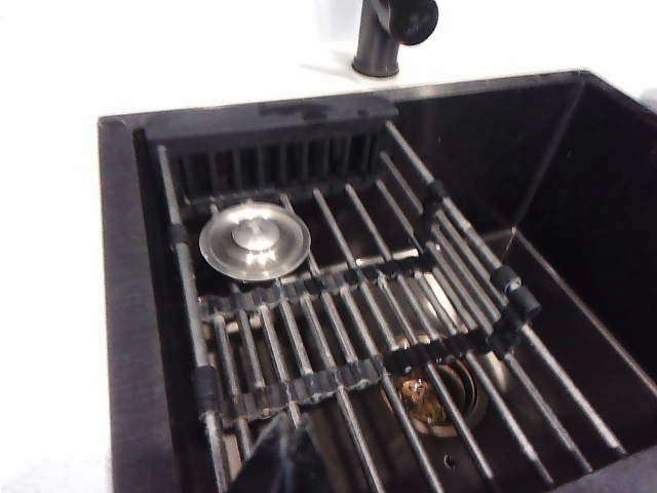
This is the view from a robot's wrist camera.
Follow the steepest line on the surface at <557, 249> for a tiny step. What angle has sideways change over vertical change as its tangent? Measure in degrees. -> 4
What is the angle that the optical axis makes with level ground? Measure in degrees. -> 45
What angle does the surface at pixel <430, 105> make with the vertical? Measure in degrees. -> 6
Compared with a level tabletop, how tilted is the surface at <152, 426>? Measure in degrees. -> 1
